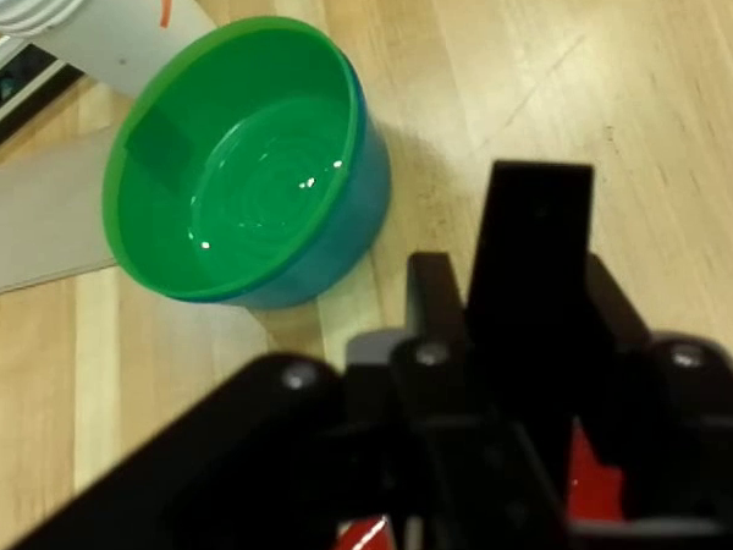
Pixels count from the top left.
**depth check: the point at 164,347 vs the handle seen at 538,230, which is farther
A) the handle seen at 538,230
B) the point at 164,347**
B

**What distance is the point at 649,274 from the camera at?
A) 58.3 centimetres
B) 30.6 centimetres
C) 16.0 centimetres**
B

**I'd like to know which is nearer the camera: the point at 725,515 or the point at 59,494.
A) the point at 725,515
B) the point at 59,494**
A

**How far away does the point at 500,56 sit from the point where this was shot?
A) 11.5 centimetres
B) 36.3 centimetres
C) 16.8 centimetres
D) 24.7 centimetres**
B

**depth from camera for the point at 282,236
A) 37.2 centimetres
B) 19.2 centimetres**
A

**Camera distance of the point at 84,161?
A) 21.8 centimetres
B) 10.2 centimetres
C) 46.5 centimetres**
C

**Could you tell me how far apart the handle seen at 538,230 and the point at 500,56 really are?
A) 11.2 centimetres
B) 23.1 centimetres**
B

